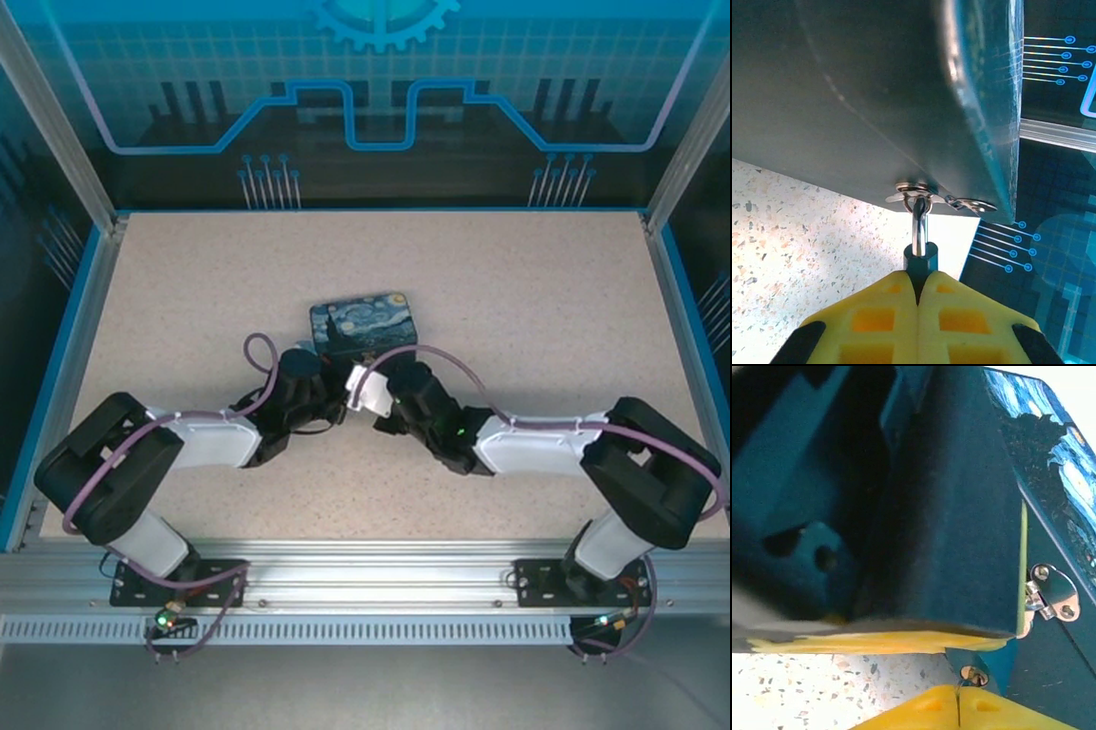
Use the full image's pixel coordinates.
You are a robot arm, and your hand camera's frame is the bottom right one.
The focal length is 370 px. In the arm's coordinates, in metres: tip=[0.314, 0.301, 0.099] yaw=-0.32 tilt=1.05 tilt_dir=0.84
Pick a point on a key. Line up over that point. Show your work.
Key: pixel (971, 674)
Going straight down, the gripper lands at: (842, 724)
Offset right in the image: about 0.008 m
Offset up in the image: about 0.009 m
Image right, in the arm's axes = (cos(yaw), sin(yaw)) = (cos(-0.32), sin(-0.32)) = (0.949, -0.315)
Image up, in the arm's axes = (-sin(yaw), cos(yaw)) = (0.315, 0.949)
Move = offset right * image right + offset up * image up = 0.008 * (0.949, -0.315) + 0.009 * (0.315, 0.949) = (0.010, 0.006) m
New position = tip + move = (0.314, 0.301) + (0.010, 0.006) = (0.324, 0.307) m
Distance to move = sqrt(0.010^2 + 0.006^2) = 0.012 m
Lined up before moving (within 0.02 m)? 0.012 < 0.02, so yes
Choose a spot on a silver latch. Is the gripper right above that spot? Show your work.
Silver latch: pixel (1053, 593)
Going straight down, the gripper lands at: (842, 724)
Offset right in the image: about 0.041 m
Offset up in the image: about 0.039 m
Image right, in the arm's axes = (cos(yaw), sin(yaw)) = (cos(-0.32), sin(-0.32)) = (0.949, -0.315)
Image up, in the arm's axes = (-sin(yaw), cos(yaw)) = (0.315, 0.949)
Move = offset right * image right + offset up * image up = 0.041 * (0.949, -0.315) + 0.039 * (0.315, 0.949) = (0.051, 0.024) m
New position = tip + move = (0.314, 0.301) + (0.051, 0.024) = (0.365, 0.325) m
Distance to move = sqrt(0.051^2 + 0.024^2) = 0.056 m
Lined up (within 0.02 m)? 0.056 >= 0.02, so no
